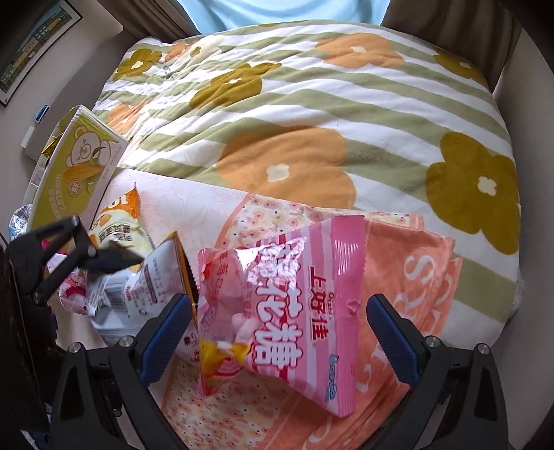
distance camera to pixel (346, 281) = 10.4 cm
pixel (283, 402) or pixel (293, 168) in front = Pixel (283, 402)
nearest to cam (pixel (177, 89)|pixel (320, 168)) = Pixel (320, 168)
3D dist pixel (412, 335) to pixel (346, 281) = 4.6 cm
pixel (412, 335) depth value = 6.7 cm
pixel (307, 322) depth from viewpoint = 8.7 cm
